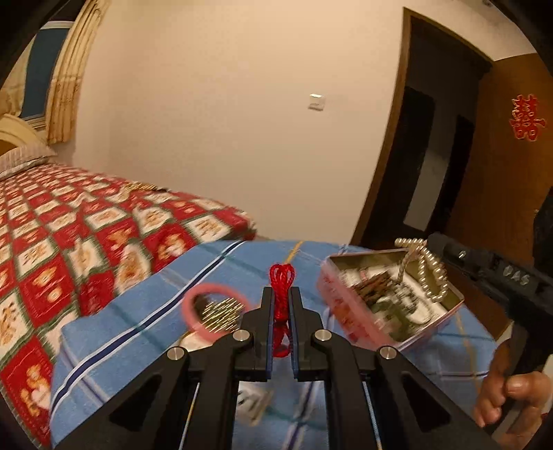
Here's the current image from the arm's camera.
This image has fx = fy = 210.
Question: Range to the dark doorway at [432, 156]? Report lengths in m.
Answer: approximately 2.253m

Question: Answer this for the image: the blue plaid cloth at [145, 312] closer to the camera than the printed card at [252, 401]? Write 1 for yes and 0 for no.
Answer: 0

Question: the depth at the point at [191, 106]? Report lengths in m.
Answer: approximately 1.185m

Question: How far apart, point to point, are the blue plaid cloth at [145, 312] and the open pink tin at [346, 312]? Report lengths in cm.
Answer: approximately 21.1cm

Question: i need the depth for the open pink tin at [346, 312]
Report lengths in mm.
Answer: approximately 220mm

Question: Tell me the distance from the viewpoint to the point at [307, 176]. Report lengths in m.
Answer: approximately 1.271m

